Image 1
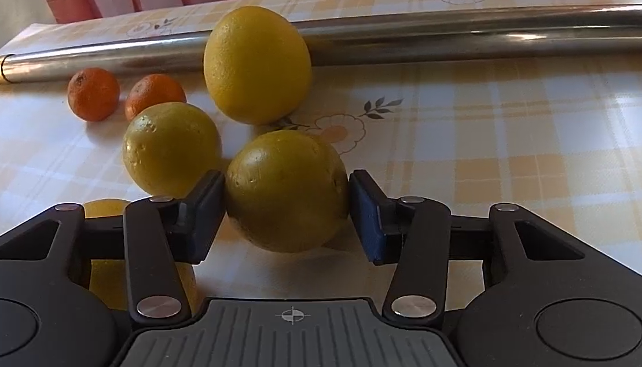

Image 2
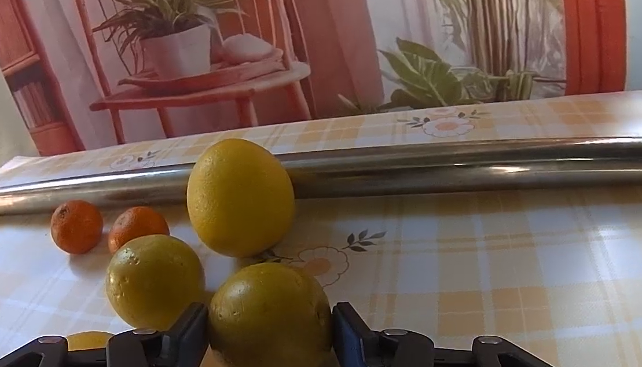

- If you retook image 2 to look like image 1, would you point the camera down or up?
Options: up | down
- down
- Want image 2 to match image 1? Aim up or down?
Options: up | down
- down
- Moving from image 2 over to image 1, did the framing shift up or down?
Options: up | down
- down
